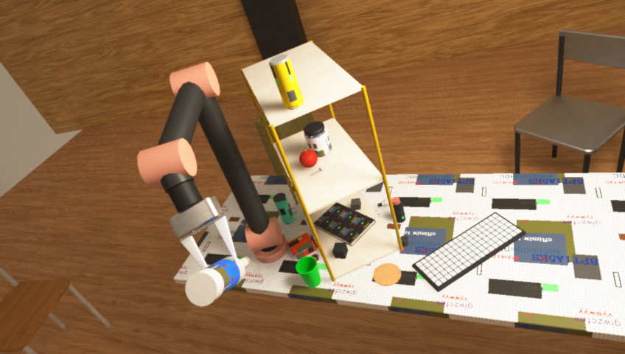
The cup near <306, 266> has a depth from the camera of 4.8ft.
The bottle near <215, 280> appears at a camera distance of 3.1ft.
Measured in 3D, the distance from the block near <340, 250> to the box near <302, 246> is 0.5ft.
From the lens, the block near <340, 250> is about 4.9ft away.
